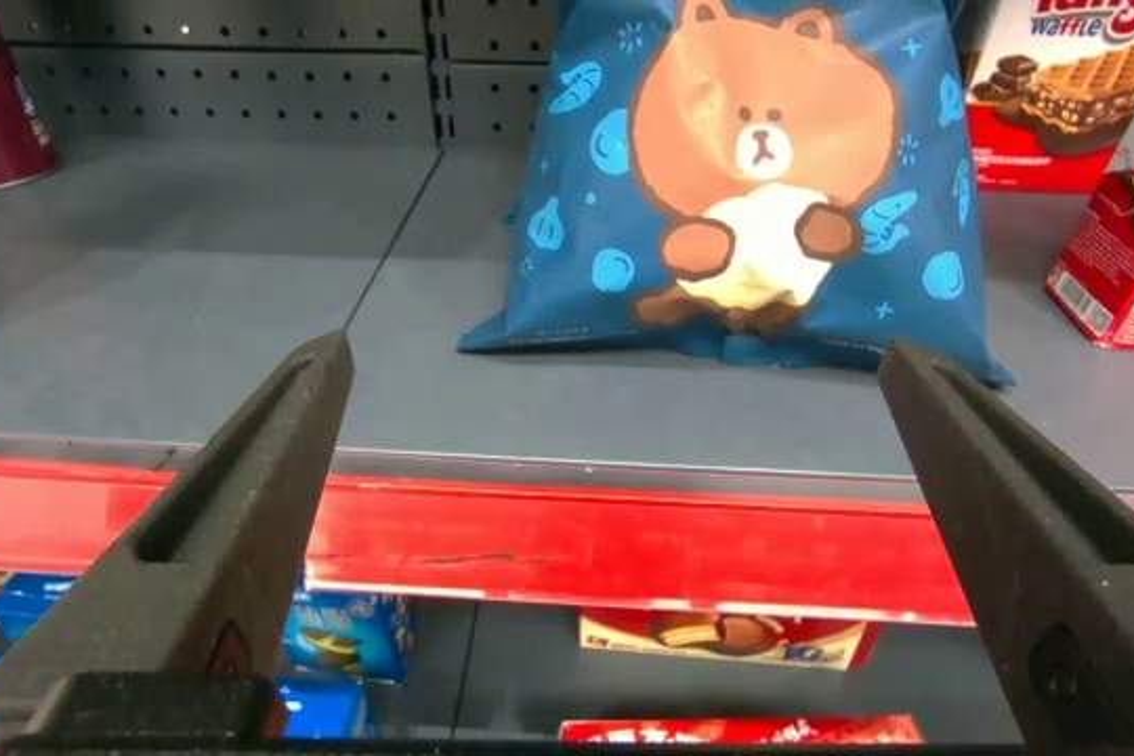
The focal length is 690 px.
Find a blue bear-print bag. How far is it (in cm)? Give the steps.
Position in the image: (750, 229)
Endpoints: (529, 164), (975, 192)
Size in the image = √((975 - 529)² + (192 - 164)²) = 447 px
Physical size ≈ 16.3 cm
Depth = focal length · physical size / size in the image = 690 · 16.3 / 447 = 25.2 cm
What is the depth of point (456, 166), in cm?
44.4
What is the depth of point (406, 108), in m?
0.459
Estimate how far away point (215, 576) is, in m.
0.070
